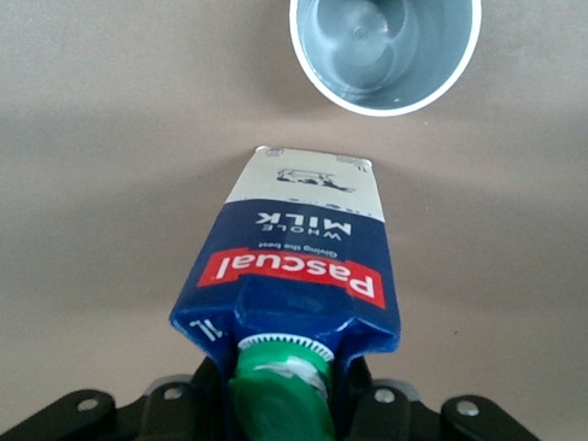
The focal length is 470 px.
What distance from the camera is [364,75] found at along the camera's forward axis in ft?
0.947

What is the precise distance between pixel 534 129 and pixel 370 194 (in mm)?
165

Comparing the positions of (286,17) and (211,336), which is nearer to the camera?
(211,336)

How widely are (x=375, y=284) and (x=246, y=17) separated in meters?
0.210

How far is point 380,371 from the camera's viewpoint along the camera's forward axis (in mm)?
358

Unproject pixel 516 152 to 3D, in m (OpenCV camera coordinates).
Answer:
(0.149, -0.046, 0.303)

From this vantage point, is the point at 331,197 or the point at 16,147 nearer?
the point at 331,197

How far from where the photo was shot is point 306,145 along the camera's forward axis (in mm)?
306

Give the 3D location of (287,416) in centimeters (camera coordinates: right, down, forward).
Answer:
(-0.2, 5.0, 12.1)

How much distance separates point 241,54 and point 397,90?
0.103 meters

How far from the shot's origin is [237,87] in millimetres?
296

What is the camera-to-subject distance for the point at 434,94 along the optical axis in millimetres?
200

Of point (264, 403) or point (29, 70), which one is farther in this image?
point (29, 70)

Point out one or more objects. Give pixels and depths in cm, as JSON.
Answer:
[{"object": "milk", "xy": [290, 265], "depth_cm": 14.1}]

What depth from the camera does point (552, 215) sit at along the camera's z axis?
316 mm

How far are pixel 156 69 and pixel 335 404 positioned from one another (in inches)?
9.50

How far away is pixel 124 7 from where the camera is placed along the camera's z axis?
28.4 cm

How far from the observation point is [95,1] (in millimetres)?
283
